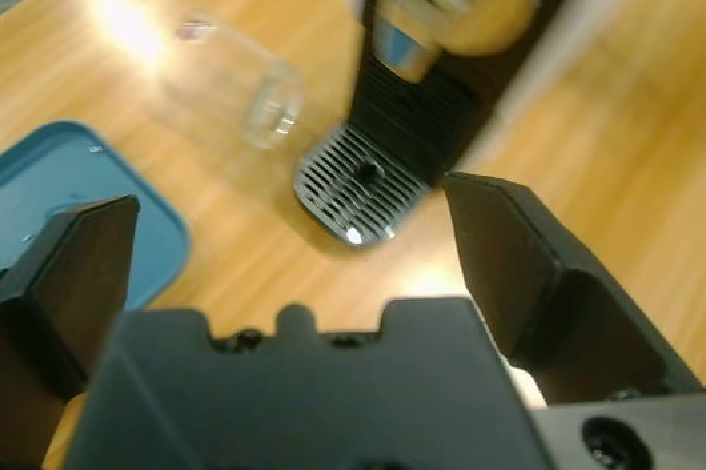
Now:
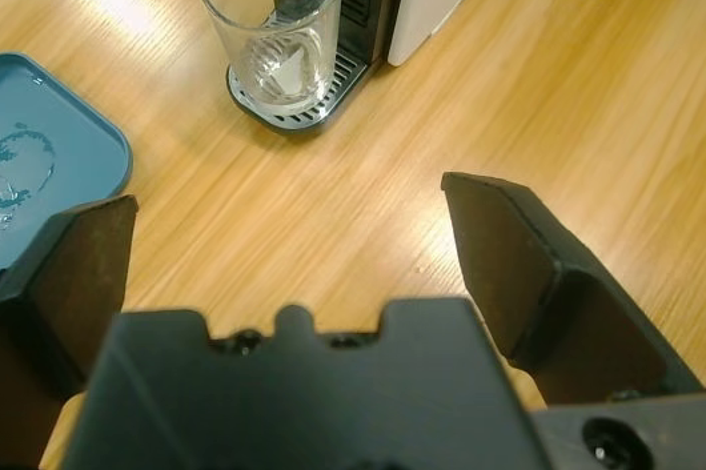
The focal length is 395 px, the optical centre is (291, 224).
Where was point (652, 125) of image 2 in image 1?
[679, 272]
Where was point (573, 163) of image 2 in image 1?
hidden
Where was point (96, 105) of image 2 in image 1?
[155, 185]
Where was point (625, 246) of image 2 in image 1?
hidden
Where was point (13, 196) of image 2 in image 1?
hidden
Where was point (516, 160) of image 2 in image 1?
hidden
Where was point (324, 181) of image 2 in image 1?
[378, 291]
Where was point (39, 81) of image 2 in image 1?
[97, 152]
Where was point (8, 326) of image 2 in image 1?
on the gripper
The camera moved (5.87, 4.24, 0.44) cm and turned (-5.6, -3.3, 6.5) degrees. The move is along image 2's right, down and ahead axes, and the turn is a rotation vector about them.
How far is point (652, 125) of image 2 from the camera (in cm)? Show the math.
In image 1: (679, 272)
Lens distortion: too large to triangulate
Depth: about 26.7 cm
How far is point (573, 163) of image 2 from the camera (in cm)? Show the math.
In image 1: hidden, so can't triangulate
Depth: about 26.5 cm
